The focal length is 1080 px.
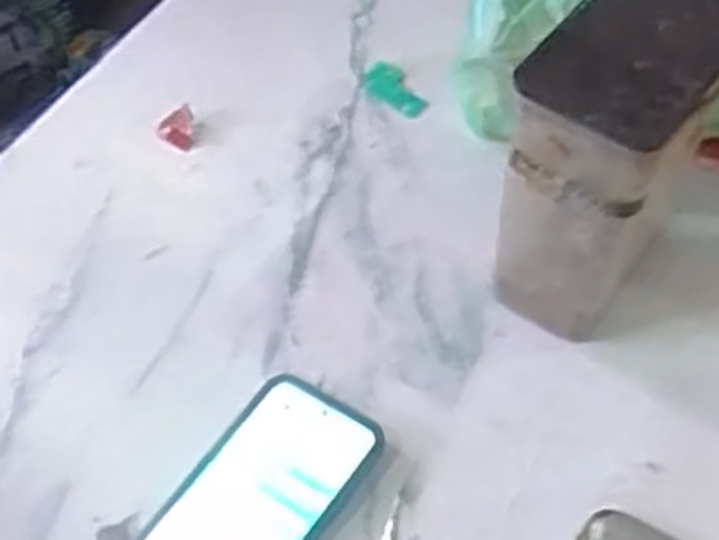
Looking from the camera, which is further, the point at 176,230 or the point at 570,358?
the point at 176,230

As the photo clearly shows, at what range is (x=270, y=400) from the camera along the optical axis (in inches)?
24.63

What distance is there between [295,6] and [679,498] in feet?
1.577

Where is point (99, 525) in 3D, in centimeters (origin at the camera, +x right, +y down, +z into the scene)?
(-14.4, 14.1, 59.3)

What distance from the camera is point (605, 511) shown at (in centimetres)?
59.4

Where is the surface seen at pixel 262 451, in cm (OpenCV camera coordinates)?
(-5.5, 10.2, 60.2)

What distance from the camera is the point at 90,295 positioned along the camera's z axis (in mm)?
686

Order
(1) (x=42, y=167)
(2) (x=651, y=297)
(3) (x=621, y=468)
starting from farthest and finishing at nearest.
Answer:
(1) (x=42, y=167)
(2) (x=651, y=297)
(3) (x=621, y=468)

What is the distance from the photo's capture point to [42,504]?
602 mm

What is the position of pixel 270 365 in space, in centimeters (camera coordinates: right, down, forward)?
(-5.5, 5.9, 66.9)

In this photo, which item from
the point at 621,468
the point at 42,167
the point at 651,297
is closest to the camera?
the point at 621,468

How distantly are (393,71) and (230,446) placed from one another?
33.9cm

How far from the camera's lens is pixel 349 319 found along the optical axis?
68.1cm

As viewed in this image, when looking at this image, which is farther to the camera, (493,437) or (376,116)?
(376,116)

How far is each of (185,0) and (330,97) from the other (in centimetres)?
16.9

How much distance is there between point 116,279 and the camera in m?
0.696

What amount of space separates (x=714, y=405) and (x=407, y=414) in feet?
0.601

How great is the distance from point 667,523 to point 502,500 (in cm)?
9.2

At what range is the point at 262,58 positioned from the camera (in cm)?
81.2

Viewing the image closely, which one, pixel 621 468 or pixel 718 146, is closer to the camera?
pixel 621 468

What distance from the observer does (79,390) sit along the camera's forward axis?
0.648 meters

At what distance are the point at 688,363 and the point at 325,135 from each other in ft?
0.970

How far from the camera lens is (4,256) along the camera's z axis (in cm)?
70.4
